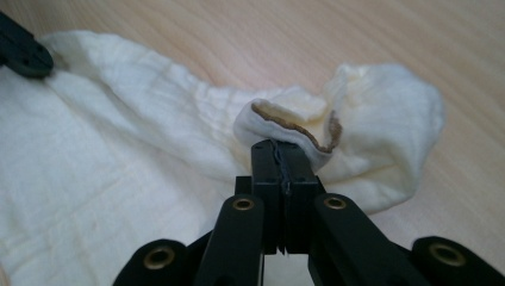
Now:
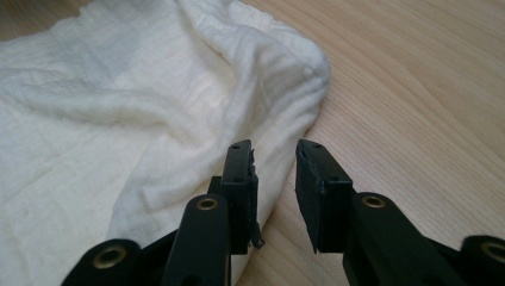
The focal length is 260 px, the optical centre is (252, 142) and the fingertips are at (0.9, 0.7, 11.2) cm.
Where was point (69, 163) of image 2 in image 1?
[135, 176]
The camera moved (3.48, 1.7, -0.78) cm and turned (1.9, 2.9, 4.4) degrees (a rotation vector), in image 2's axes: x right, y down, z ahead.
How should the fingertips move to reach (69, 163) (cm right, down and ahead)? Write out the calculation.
In image 1: (135, 176)
Lens distortion: small
Corrected for the turn = (135, 176) rotated by (-1.9, -2.9, -4.4) degrees = (122, 195)
Shift in x = 122 - 69 = 53 px
Pixels from centre = 122 - 252 = -130 px
Depth = (focal length * move right - pixels from centre * move ahead) / shift = (260 * 3.48 - (-130) * (-0.78)) / 53 = (904.8 - 101.4) / 53 = 803.4 / 53 = 15.2 cm
Right of the camera = (x - centre x) * depth / focal length = (69 - 252) * 15.2 / 260 = -10.7 cm
Down from the camera = (y - centre y) * depth / focal length = (163 - 142) * 15.2 / 260 = 1.2 cm
Offset = (right, down, depth) - fingertips = (-10.7, 1.2, 15.2) - (0.9, 0.7, 11.2) = (-11.6, 0.5, 4.0) cm
Is that point where the fingertips would close? no
